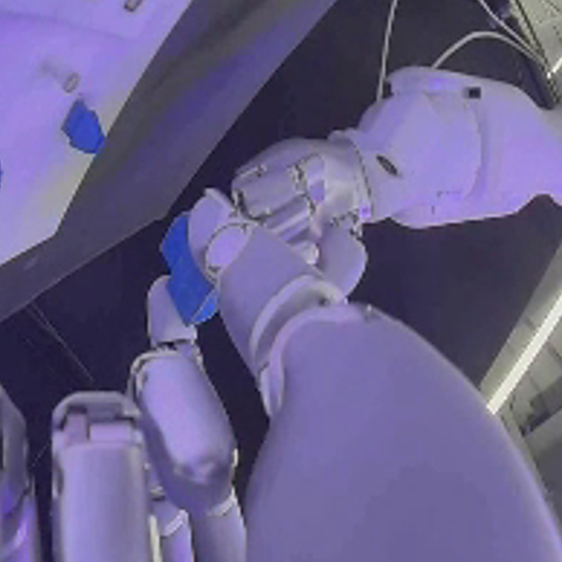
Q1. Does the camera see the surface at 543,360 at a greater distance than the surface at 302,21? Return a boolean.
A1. true

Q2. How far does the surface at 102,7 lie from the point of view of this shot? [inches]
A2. The distance from the camera to the surface at 102,7 comes out to 6.6 inches.

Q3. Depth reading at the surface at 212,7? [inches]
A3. The z-distance from the camera to the surface at 212,7 is 11.3 inches.

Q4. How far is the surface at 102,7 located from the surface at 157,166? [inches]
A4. The distance of the surface at 102,7 from the surface at 157,166 is about 13.3 inches.

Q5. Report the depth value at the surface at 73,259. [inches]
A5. The camera depth at the surface at 73,259 is 17.4 inches.

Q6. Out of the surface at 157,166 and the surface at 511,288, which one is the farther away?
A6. Of the pair the surface at 157,166 and the surface at 511,288, the one farther out is the surface at 511,288.

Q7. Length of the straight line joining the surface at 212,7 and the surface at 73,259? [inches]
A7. In the real scene, the surface at 212,7 and the surface at 73,259 are separated by 11.6 inches, point to point.

